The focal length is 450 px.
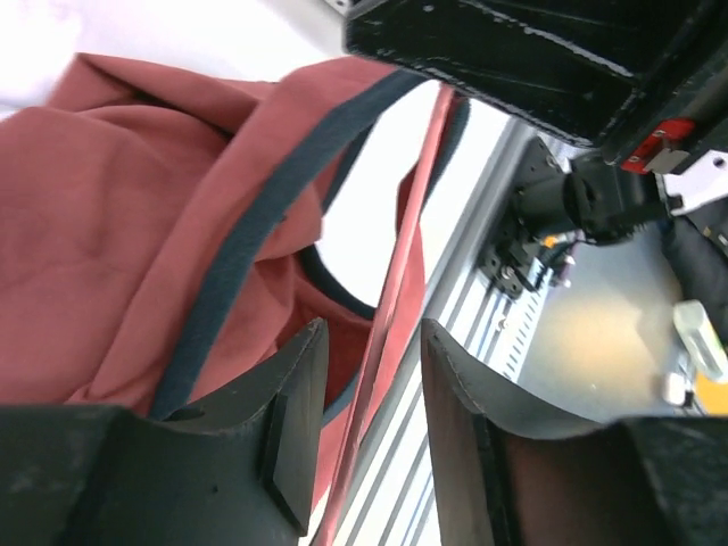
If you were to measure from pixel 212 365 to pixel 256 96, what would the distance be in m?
0.144

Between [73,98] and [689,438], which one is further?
[73,98]

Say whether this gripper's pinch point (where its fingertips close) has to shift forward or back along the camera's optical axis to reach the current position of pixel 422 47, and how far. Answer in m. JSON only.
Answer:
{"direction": "back", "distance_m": 0.023}

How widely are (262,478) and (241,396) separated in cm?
1.9

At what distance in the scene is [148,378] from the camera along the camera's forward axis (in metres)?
0.163

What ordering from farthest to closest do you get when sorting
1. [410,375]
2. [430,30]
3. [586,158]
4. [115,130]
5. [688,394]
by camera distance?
[688,394]
[586,158]
[410,375]
[115,130]
[430,30]

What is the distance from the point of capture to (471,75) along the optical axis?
0.128 metres

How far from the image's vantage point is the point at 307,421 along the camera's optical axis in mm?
107

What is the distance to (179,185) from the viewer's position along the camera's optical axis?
207 mm

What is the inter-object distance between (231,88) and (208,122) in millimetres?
21

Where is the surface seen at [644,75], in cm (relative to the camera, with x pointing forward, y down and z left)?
(10.7, -4.8, -6.7)

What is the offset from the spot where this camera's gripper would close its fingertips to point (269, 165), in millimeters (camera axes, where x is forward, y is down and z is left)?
(15, -59, 38)

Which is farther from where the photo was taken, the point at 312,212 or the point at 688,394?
the point at 688,394

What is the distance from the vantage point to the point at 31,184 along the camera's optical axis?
0.503 ft

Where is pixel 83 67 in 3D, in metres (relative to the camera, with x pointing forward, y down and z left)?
(0.198, -0.093, 0.129)

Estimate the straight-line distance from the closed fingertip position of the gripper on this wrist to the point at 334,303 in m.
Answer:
0.114

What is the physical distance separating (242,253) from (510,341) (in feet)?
1.211

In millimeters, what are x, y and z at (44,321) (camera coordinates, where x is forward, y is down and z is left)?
(150, 16, 111)

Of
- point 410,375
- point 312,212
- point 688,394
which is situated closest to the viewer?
point 312,212

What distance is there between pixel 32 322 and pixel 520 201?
43.8cm

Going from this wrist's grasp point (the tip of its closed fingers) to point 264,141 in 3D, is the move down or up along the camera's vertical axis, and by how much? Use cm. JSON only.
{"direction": "up", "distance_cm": 6.8}

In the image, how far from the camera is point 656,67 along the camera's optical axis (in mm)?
103

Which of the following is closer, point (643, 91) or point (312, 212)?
point (643, 91)

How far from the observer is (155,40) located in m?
0.272

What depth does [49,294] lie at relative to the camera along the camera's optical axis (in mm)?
152

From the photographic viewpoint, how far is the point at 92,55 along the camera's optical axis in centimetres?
19.9

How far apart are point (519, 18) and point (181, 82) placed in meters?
0.172
